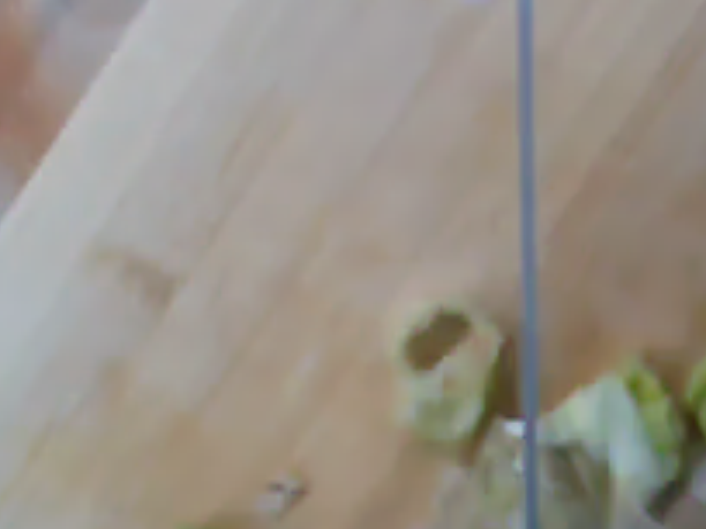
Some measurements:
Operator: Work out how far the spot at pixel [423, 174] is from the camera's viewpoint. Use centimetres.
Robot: 32.7 centimetres
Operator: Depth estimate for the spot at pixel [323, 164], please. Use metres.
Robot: 0.329 metres
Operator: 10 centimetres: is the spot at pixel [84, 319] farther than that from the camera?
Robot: Yes
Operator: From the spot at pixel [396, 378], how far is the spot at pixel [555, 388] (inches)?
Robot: 1.3 inches
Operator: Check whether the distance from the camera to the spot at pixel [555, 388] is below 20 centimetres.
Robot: No
